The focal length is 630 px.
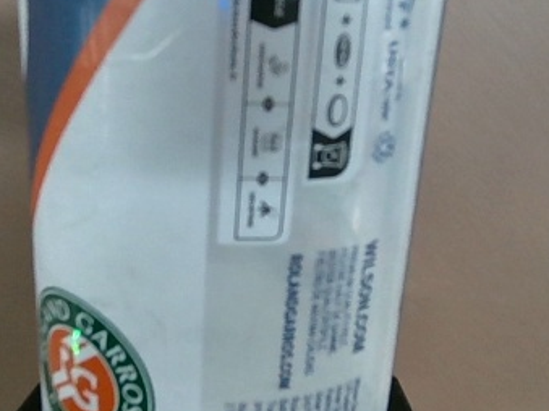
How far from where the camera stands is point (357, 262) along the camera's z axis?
0.094 meters

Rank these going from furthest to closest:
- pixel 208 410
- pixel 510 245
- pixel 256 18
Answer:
pixel 510 245
pixel 208 410
pixel 256 18

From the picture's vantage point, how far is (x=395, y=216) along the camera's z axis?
0.322ft

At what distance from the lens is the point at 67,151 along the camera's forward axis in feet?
0.283

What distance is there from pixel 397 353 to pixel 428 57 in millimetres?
129

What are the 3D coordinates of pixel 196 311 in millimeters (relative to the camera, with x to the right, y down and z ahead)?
(-11, 15, 89)

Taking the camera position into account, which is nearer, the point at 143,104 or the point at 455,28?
the point at 143,104

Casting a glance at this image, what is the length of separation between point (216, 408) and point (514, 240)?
0.128m

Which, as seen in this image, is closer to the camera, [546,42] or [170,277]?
[170,277]

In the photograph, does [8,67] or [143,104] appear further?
[8,67]

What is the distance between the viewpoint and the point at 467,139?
182mm

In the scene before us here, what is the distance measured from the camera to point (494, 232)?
0.628ft

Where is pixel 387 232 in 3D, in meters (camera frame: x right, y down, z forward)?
(0.017, 0.004, 0.097)

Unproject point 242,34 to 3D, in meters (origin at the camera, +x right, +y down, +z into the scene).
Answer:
(-0.004, -0.021, 0.075)

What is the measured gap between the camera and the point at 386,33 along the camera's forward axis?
8.2 centimetres

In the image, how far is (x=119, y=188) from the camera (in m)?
0.085

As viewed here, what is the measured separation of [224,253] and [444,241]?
0.395 ft

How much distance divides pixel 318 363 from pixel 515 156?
0.115 m

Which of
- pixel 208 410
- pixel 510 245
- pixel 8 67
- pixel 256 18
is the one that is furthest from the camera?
pixel 510 245

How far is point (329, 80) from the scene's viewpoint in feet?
0.264

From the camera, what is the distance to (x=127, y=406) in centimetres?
9.8
